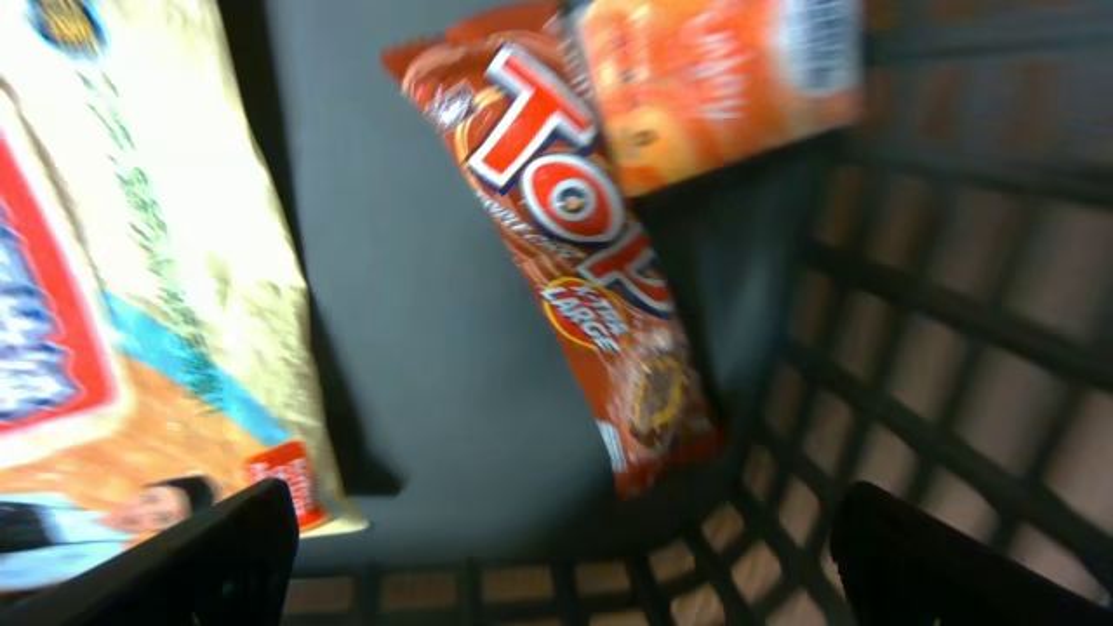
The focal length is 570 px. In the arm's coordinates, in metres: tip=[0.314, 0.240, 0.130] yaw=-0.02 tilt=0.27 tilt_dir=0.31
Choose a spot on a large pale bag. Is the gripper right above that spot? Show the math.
Large pale bag: pixel (120, 277)
Going straight down, the gripper lands at: (477, 298)
Offset right in the picture ≈ -0.097 m
Offset up in the picture ≈ 0.019 m
Picture right, in the arm's axes = (cos(yaw), sin(yaw)) = (cos(-0.02), sin(-0.02)) = (1.000, -0.020)
Picture up, in the arm's axes = (-sin(yaw), cos(yaw)) = (0.020, 1.000)
Move = offset right × picture right + offset up × picture up = -0.097 × (1.000, -0.020) + 0.019 × (0.020, 1.000) = (-0.097, 0.021) m
New position = tip + move = (0.314, 0.240) + (-0.097, 0.021) = (0.217, 0.261) m
Length of the move = √((-0.097)² + 0.021²) = 0.099 m
Lined up (within 0.02 m)? 0.099 ≥ 0.02, so no
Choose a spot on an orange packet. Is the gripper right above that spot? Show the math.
Orange packet: pixel (713, 79)
Going straight down, the gripper lands at: (477, 298)
Offset right in the picture ≈ 0.065 m
Offset up in the picture ≈ 0.070 m
Picture right, in the arm's axes = (cos(yaw), sin(yaw)) = (cos(-0.02), sin(-0.02)) = (1.000, -0.020)
Picture up, in the arm's axes = (-sin(yaw), cos(yaw)) = (0.020, 1.000)
Move = offset right × picture right + offset up × picture up = 0.065 × (1.000, -0.020) + 0.070 × (0.020, 1.000) = (0.066, 0.069) m
New position = tip + move = (0.314, 0.240) + (0.066, 0.069) = (0.380, 0.309) m
Length of the move = √(0.066² + 0.069²) = 0.095 m
Lined up (within 0.02 m)? 0.095 ≥ 0.02, so no
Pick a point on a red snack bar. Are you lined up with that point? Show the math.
Red snack bar: pixel (574, 261)
Going straight down, the gripper lands at: (477, 298)
Offset right in the picture ≈ 0.031 m
Offset up in the picture ≈ 0.015 m
Picture right, in the arm's axes = (cos(yaw), sin(yaw)) = (cos(-0.02), sin(-0.02)) = (1.000, -0.020)
Picture up, in the arm's axes = (-sin(yaw), cos(yaw)) = (0.020, 1.000)
Move = offset right × picture right + offset up × picture up = 0.031 × (1.000, -0.020) + 0.015 × (0.020, 1.000) = (0.031, 0.014) m
New position = tip + move = (0.314, 0.240) + (0.031, 0.014) = (0.345, 0.254) m
Length of the move = √(0.031² + 0.014²) = 0.034 m
Lined up (within 0.02 m)? 0.034 ≥ 0.02, so no
